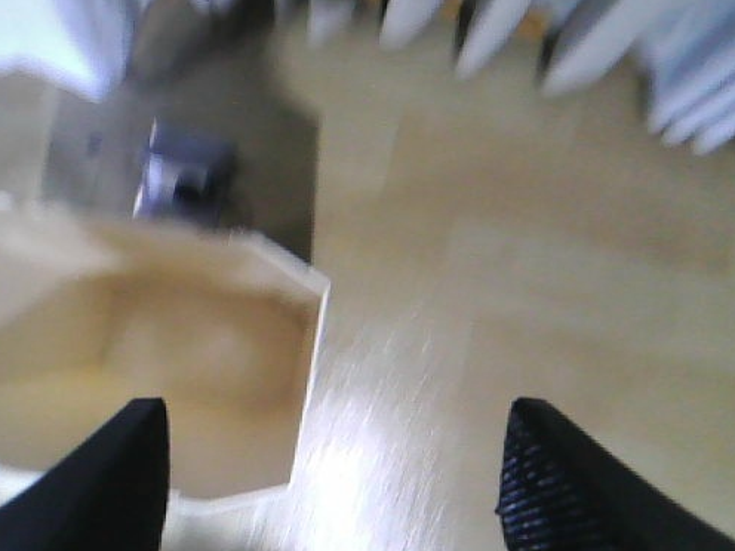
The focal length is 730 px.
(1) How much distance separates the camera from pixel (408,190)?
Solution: ~1007 mm
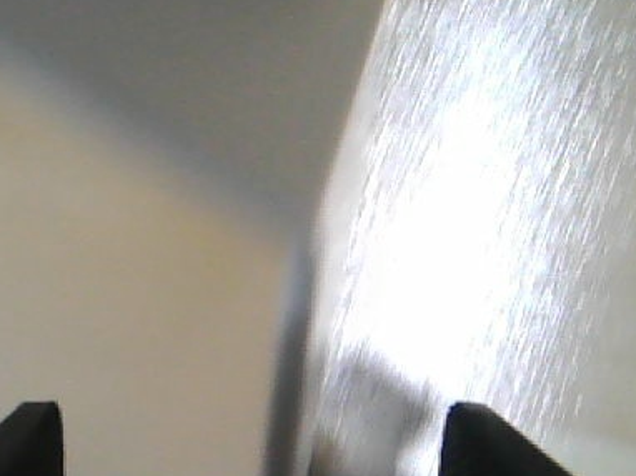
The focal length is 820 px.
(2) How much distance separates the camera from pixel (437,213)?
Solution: ~564 mm
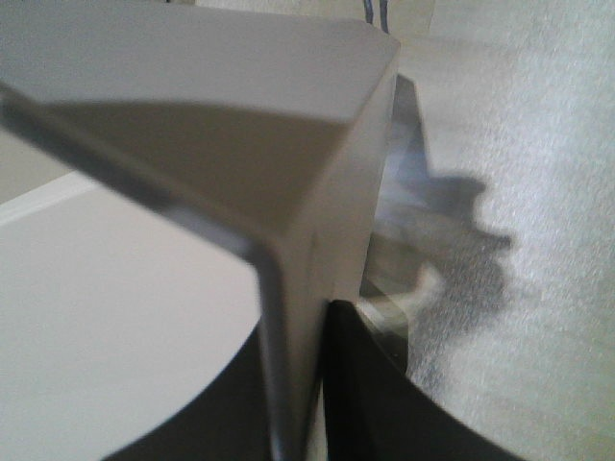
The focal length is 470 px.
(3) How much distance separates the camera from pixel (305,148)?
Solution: ~80 mm
